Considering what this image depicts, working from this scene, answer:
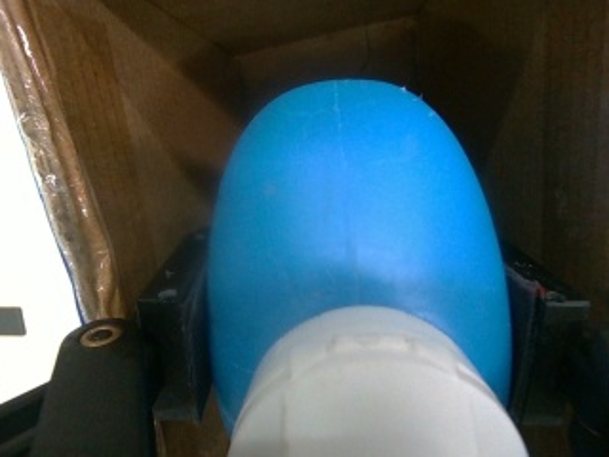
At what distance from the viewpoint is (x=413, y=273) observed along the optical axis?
7.1cm

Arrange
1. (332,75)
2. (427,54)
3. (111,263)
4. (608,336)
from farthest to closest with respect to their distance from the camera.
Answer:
(332,75)
(427,54)
(111,263)
(608,336)

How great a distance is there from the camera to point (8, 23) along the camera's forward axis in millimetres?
87

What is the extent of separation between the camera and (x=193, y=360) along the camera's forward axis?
0.246ft

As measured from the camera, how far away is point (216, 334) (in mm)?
81

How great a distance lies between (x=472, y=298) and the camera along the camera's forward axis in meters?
0.075

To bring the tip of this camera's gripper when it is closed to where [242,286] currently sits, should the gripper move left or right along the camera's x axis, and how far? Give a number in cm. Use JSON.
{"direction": "left", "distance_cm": 2.0}

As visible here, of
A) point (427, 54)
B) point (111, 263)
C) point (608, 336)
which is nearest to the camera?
point (608, 336)

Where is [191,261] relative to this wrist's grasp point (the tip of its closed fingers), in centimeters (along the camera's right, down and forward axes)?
(-3.2, -0.1, -2.7)

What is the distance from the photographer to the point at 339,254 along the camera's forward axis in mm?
71

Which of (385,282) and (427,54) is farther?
(427,54)

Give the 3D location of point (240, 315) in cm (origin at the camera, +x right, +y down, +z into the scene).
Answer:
(-1.2, 1.6, 7.7)

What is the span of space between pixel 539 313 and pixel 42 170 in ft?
0.357

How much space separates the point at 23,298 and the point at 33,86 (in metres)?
0.246

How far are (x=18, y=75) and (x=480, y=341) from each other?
111 mm

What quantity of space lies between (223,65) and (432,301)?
17.3 centimetres

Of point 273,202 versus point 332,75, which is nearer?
point 273,202

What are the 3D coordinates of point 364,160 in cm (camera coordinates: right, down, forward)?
(1.1, -1.2, 7.4)

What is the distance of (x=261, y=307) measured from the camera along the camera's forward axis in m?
0.075

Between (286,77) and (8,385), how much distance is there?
0.978ft

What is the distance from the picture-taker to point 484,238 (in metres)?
0.079

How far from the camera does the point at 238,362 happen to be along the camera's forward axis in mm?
77

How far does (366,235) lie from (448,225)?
0.052 ft

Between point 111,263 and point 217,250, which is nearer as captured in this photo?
point 217,250

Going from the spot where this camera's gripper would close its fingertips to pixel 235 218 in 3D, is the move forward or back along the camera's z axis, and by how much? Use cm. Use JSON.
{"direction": "back", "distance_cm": 3.4}

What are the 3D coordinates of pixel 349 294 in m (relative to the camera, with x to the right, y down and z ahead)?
(0.008, 0.011, 0.070)

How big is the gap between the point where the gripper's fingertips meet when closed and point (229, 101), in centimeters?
12.5
